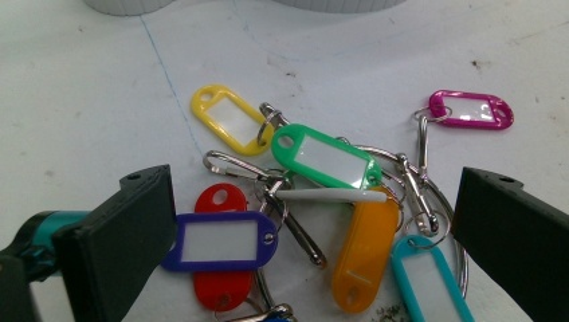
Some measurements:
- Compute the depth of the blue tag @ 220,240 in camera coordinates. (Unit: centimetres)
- ~10.7 centimetres
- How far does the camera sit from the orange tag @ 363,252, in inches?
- ~4.1 inches
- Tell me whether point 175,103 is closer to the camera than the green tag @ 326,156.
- no
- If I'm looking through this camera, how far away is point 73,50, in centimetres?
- ~15.4 centimetres
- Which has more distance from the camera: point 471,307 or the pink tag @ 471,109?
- the pink tag @ 471,109
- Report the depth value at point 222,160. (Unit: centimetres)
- ~12.8 centimetres
